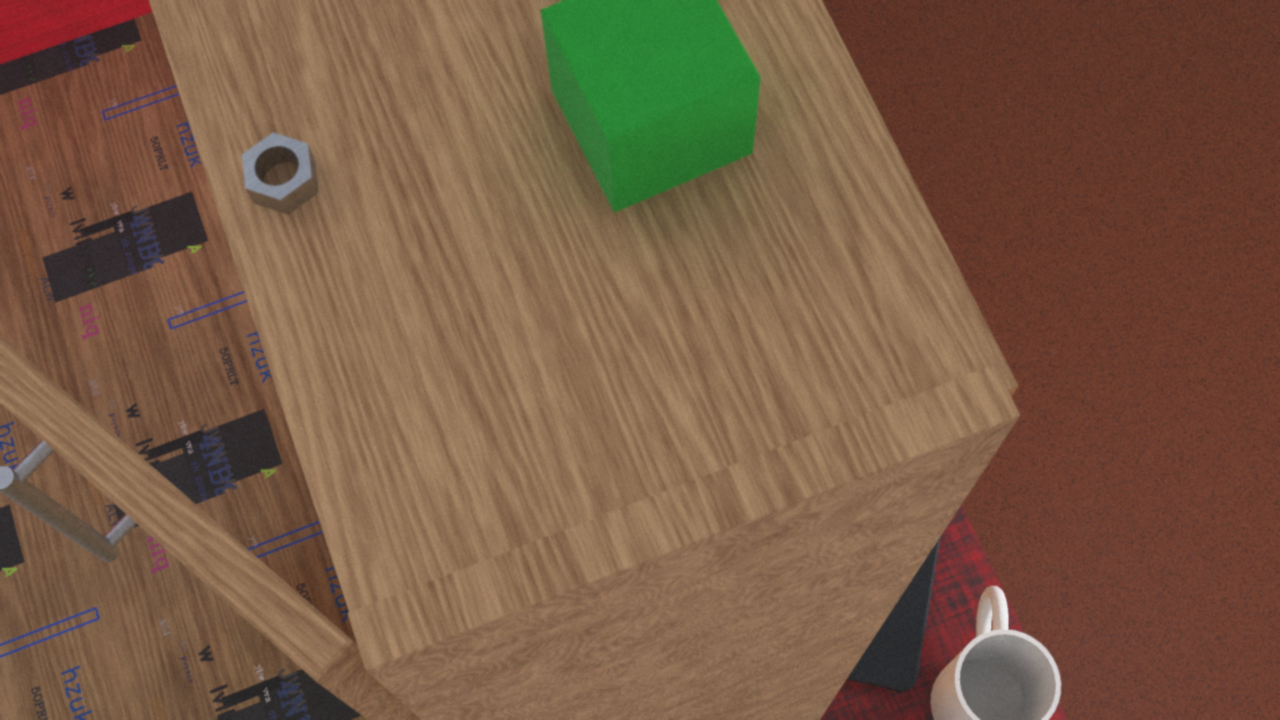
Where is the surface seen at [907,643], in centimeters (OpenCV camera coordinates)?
(18.5, 19.6, 107.3)

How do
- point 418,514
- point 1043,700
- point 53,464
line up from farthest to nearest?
point 53,464, point 1043,700, point 418,514

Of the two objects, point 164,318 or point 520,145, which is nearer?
point 520,145

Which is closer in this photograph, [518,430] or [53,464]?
[518,430]

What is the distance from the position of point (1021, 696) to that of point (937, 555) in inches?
4.35

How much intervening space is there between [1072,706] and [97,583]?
1252 millimetres

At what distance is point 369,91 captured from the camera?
0.469 m

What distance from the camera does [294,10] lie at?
1.574 feet

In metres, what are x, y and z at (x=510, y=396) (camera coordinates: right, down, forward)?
(-0.036, 0.010, 0.434)

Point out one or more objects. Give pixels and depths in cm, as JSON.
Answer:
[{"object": "mug", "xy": [997, 672], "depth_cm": 106.9}, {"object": "nut", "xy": [271, 157], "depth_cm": 45.6}]

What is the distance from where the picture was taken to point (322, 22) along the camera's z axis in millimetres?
478

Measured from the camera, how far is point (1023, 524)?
6.551 ft

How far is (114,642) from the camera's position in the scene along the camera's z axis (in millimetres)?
1093

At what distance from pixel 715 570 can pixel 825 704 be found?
505 mm

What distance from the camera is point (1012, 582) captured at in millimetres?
1970

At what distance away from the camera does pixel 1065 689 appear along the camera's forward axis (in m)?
1.922

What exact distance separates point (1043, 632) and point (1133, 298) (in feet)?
1.577

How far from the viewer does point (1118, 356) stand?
207.5 cm
